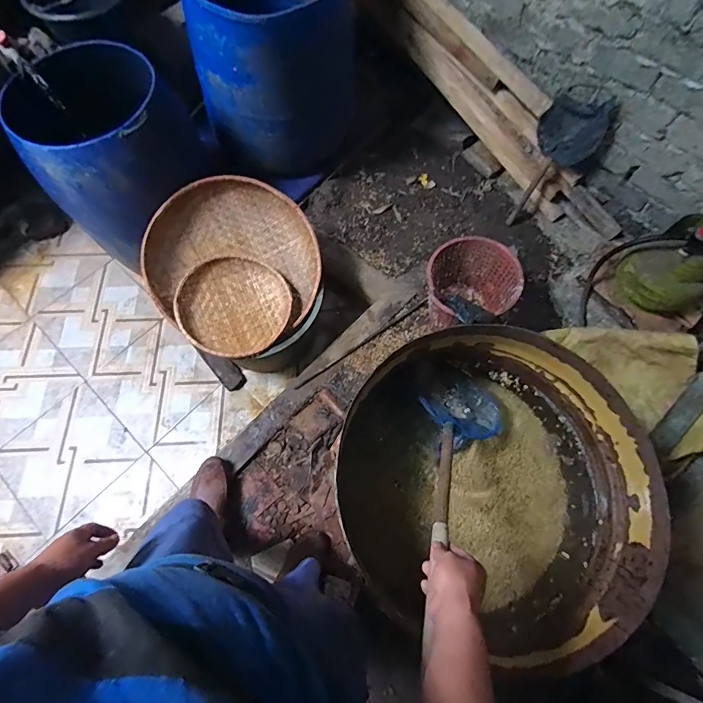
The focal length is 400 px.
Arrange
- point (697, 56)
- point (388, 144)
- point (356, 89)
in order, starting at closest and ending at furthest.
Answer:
point (697, 56) < point (356, 89) < point (388, 144)

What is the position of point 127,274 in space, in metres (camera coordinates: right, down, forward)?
(-0.957, -0.328, 1.724)

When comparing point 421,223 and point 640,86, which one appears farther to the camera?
point 421,223

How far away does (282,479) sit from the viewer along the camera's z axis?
1.295m

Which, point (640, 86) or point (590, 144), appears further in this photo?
point (590, 144)

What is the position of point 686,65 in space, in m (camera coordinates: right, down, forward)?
(0.892, -0.761, 1.076)

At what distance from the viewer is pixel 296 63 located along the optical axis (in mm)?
1240

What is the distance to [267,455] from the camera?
131.6 cm

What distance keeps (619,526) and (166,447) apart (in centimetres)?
137.6

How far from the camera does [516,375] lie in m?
0.973

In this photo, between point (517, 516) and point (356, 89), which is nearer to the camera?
point (517, 516)

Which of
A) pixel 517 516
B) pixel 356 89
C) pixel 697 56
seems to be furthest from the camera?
pixel 356 89

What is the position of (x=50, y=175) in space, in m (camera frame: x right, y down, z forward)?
(-0.821, -0.480, 1.102)

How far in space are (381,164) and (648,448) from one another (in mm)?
1446

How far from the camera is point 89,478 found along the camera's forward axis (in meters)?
1.412

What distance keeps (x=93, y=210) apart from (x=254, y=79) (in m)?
0.620

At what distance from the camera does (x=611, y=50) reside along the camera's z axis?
1.184 metres

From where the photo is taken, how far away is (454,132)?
169.8 cm

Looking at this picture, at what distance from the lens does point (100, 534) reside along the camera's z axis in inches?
24.29

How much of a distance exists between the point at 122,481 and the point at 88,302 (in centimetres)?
78.1

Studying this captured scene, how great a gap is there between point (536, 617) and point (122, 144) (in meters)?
1.463

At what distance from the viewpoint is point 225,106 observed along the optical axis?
4.297ft

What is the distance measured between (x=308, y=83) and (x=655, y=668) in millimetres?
2126
